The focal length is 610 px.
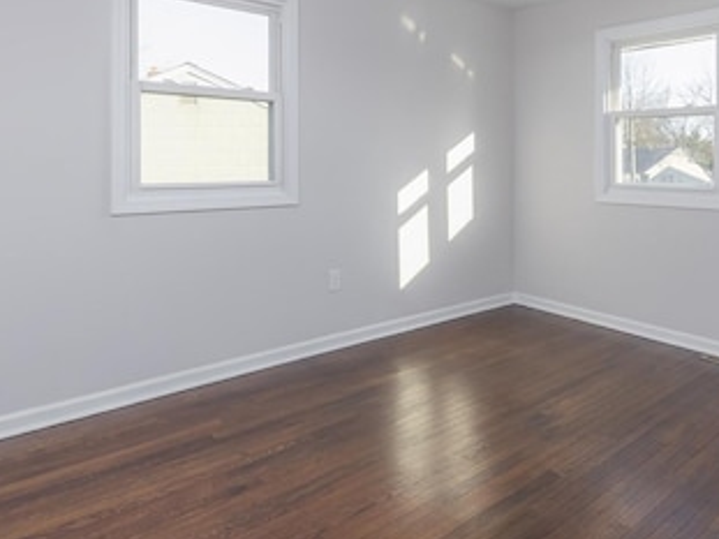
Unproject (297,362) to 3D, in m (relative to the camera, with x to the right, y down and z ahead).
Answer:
(-0.36, 0.58, 4.09)

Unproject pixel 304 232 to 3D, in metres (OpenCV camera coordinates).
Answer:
(-0.33, -0.26, 4.10)

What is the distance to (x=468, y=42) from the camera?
4.77 m

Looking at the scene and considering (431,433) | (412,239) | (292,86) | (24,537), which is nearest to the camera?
(24,537)

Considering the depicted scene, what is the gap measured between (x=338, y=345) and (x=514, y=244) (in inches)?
77.9

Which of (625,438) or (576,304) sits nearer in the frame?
(625,438)

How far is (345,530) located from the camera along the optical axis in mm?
2221

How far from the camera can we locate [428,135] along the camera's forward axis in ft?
15.2

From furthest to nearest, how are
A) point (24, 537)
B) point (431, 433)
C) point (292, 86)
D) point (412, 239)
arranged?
point (412, 239) > point (292, 86) > point (431, 433) > point (24, 537)

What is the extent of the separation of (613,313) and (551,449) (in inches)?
85.4

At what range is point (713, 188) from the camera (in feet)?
12.4

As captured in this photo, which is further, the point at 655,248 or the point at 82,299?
the point at 655,248

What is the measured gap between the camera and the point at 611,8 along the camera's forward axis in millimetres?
4227

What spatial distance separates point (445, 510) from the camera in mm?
2292

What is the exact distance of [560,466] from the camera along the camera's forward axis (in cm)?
253

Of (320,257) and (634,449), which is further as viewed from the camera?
(320,257)

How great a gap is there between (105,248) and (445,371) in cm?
202

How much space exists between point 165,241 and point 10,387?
981 millimetres

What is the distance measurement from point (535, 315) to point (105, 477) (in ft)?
11.1

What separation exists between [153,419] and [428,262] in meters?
2.29

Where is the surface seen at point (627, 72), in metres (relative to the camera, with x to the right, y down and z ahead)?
(2.07, -1.52, 4.32)

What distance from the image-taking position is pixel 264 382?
3746mm

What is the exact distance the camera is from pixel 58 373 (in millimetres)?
3332
